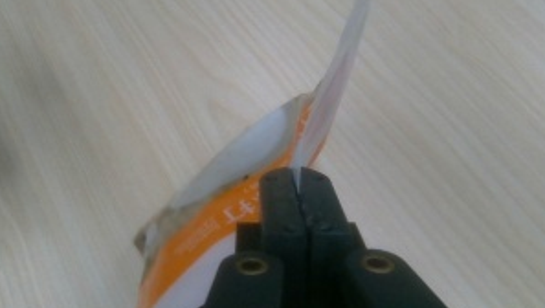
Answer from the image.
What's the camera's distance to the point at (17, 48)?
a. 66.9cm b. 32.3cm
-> b
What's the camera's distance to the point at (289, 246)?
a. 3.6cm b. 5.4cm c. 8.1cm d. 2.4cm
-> c
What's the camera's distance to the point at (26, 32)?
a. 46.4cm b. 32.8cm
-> b
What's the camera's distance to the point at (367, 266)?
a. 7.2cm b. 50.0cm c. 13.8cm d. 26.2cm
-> a
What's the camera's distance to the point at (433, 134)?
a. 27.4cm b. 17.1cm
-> a
